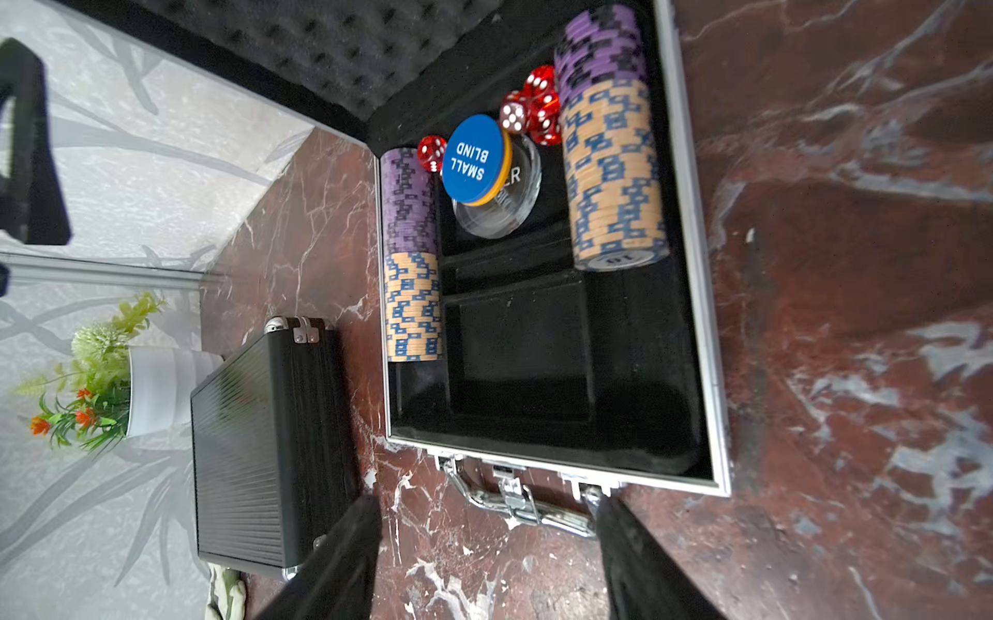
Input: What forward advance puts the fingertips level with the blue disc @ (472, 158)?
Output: It's 165mm.
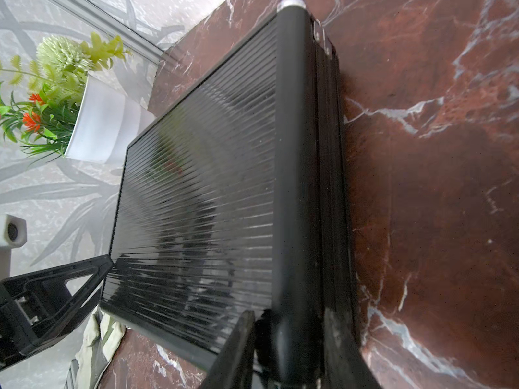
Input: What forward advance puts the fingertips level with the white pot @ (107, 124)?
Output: It's 273mm.
